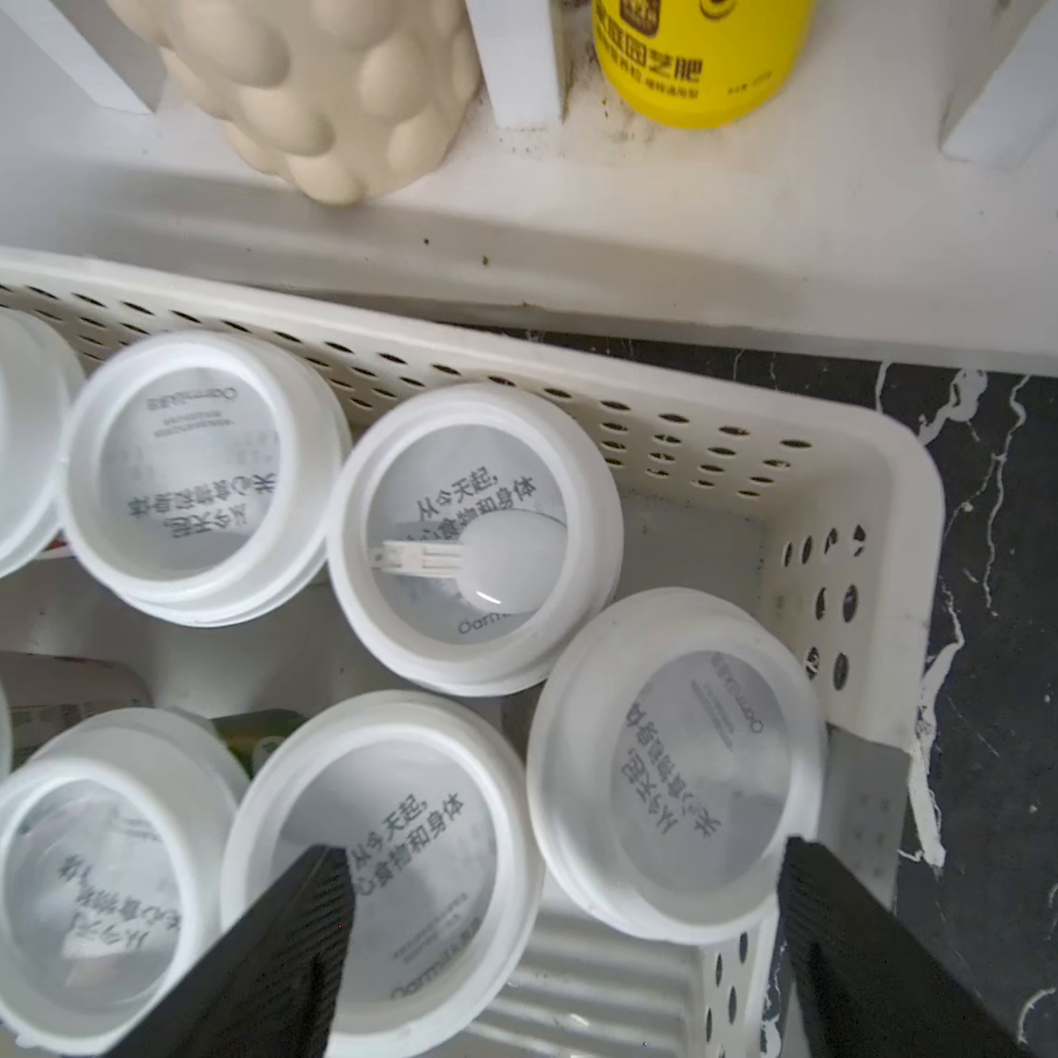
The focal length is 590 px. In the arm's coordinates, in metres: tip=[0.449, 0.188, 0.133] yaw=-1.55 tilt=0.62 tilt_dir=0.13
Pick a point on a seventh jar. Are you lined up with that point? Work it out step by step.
Seventh jar: pixel (674, 775)
Spot straight below the gripper: (580, 820)
Gap right in the image ~ 0.021 m
Gap up in the image ~ 0.008 m
Image right, in the arm's axes = (cos(yaw), sin(yaw)) = (cos(-1.55), sin(-1.55)) = (0.021, -1.000)
Image up, in the arm's axes = (-sin(yaw), cos(yaw)) = (1.000, 0.021)
Move = gap right * image right + gap up * image up = 0.021 * (0.021, -1.000) + 0.008 * (1.000, 0.021) = (0.008, -0.021) m
Target = tip + move = (0.449, 0.188) + (0.008, -0.021) = (0.457, 0.167) m
Length of the move = sqrt(0.008**2 + (-0.021)**2) = 0.022 m
Lined up (within 0.02 m)? 0.022 >= 0.02, so no
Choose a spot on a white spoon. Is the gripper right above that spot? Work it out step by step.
White spoon: pixel (480, 558)
Spot straight below the gripper: (580, 820)
Gap right in the image ~ -0.025 m
Gap up in the image ~ 0.052 m
Image right, in the arm's axes = (cos(yaw), sin(yaw)) = (cos(-1.55), sin(-1.55)) = (0.021, -1.000)
Image up, in the arm's axes = (-sin(yaw), cos(yaw)) = (1.000, 0.021)
Move = gap right * image right + gap up * image up = -0.025 * (0.021, -1.000) + 0.052 * (1.000, 0.021) = (0.051, 0.026) m
Target = tip + move = (0.449, 0.188) + (0.051, 0.026) = (0.500, 0.214) m
Length of the move = sqrt(0.051**2 + 0.026**2) = 0.057 m
Lined up (within 0.02 m)? 0.057 >= 0.02, so no
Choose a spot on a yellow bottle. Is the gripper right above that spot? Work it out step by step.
Yellow bottle: pixel (697, 65)
Spot straight below the gripper: (580, 820)
Gap right in the image ~ 0.033 m
Gap up in the image ~ 0.192 m
Image right, in the arm's axes = (cos(yaw), sin(yaw)) = (cos(-1.55), sin(-1.55)) = (0.021, -1.000)
Image up, in the arm's axes = (-sin(yaw), cos(yaw)) = (1.000, 0.021)
Move = gap right * image right + gap up * image up = 0.033 * (0.021, -1.000) + 0.192 * (1.000, 0.021) = (0.193, -0.029) m
Target = tip + move = (0.449, 0.188) + (0.193, -0.029) = (0.642, 0.159) m
Length of the move = sqrt(0.193**2 + (-0.029)**2) = 0.195 m
Lined up (within 0.02 m)? 0.195 >= 0.02, so no
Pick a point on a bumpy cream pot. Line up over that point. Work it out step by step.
Bumpy cream pot: pixel (331, 101)
Spot straight below the gripper: (580, 820)
Gap right in the image ~ -0.075 m
Gap up in the image ~ 0.179 m
Image right, in the arm's axes = (cos(yaw), sin(yaw)) = (cos(-1.55), sin(-1.55)) = (0.021, -1.000)
Image up, in the arm's axes = (-sin(yaw), cos(yaw)) = (1.000, 0.021)
Move = gap right * image right + gap up * image up = -0.075 * (0.021, -1.000) + 0.179 * (1.000, 0.021) = (0.177, 0.079) m
Target = tip + move = (0.449, 0.188) + (0.177, 0.079) = (0.626, 0.267) m
Length of the move = sqrt(0.177**2 + 0.079**2) = 0.194 m
Lined up before the move (within 0.02 m)? 0.194 >= 0.02, so no
